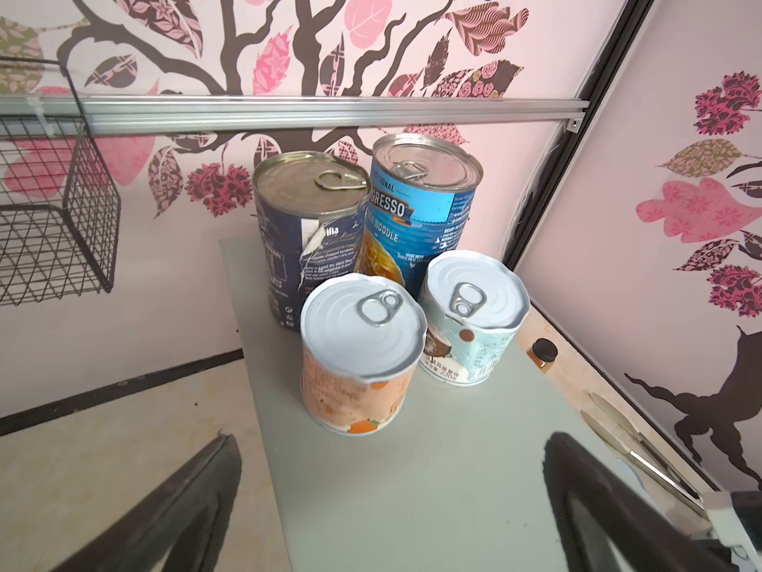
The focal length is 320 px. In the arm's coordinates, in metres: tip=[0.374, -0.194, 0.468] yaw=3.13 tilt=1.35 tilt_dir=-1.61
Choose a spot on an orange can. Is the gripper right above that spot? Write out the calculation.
Orange can: pixel (362, 352)
Going straight down, the gripper lands at: (356, 553)
Error right in the image ≈ -0.006 m
Error up in the image ≈ 0.068 m
Image right, in the arm's axes = (cos(yaw), sin(yaw)) = (cos(3.13), sin(3.13)) = (-1.000, 0.012)
Image up, in the arm's axes = (-sin(yaw), cos(yaw)) = (-0.012, -1.000)
Move = error right × image right + error up × image up = -0.006 × (-1.000, 0.012) + 0.068 × (-0.012, -1.000) = (0.005, -0.068) m
Goal = tip + move = (0.374, -0.194) + (0.005, -0.068) = (0.379, -0.262) m
Distance to move = √(0.005² + (-0.068)²) = 0.068 m
Lined up (within 0.02 m)? 0.068 ≥ 0.02, so no
